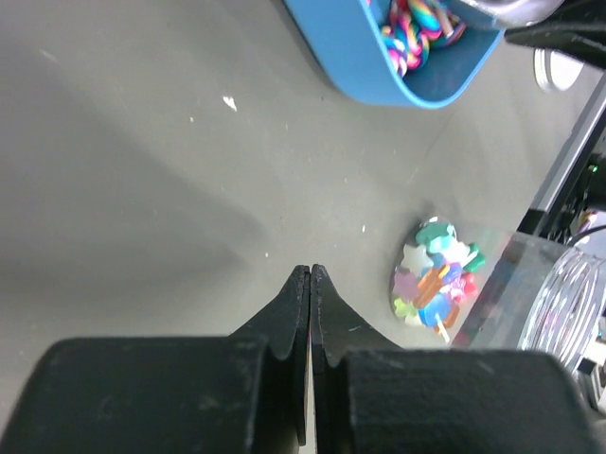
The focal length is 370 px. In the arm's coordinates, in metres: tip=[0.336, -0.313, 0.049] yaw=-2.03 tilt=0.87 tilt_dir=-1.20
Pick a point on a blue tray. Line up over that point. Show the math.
Blue tray: pixel (342, 32)
Spot straight below the gripper: (266, 253)
Offset right in the image ≈ 0.014 m
Offset up in the image ≈ 0.091 m
Image right, in the arm's axes = (cos(yaw), sin(yaw)) = (cos(-2.03), sin(-2.03)) = (-0.443, -0.896)
Image up, in the arm's axes = (-sin(yaw), cos(yaw)) = (0.896, -0.443)
Move = offset right × image right + offset up × image up = 0.014 × (-0.443, -0.896) + 0.091 × (0.896, -0.443) = (0.075, -0.053) m
Goal = tip + move = (0.336, -0.313) + (0.075, -0.053) = (0.411, -0.366) m
Length of the move = √(0.075² + (-0.053)²) = 0.092 m
Lined up before the move (within 0.02 m)? 0.092 ≥ 0.02, so no
